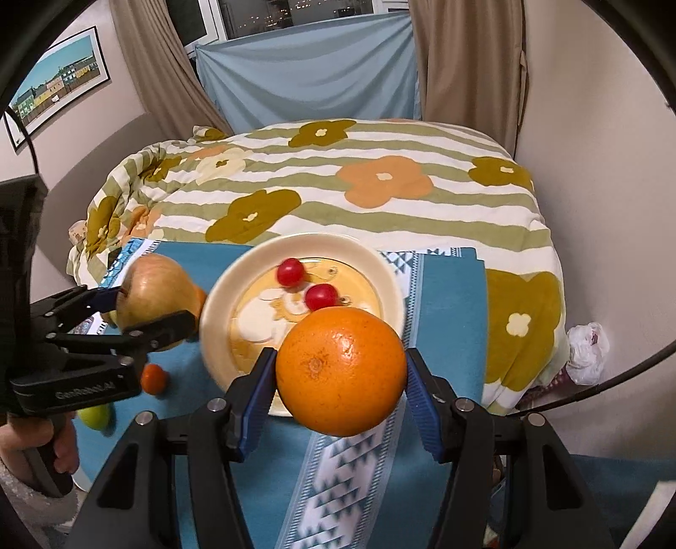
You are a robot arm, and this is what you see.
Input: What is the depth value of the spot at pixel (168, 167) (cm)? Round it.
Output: 100 cm
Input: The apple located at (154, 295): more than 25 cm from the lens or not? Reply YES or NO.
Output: NO
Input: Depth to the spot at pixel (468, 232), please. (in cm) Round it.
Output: 53 cm
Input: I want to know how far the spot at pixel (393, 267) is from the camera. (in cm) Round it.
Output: 28 cm
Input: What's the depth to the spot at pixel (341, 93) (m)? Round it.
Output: 1.13 m
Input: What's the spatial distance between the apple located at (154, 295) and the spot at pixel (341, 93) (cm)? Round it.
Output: 148 cm
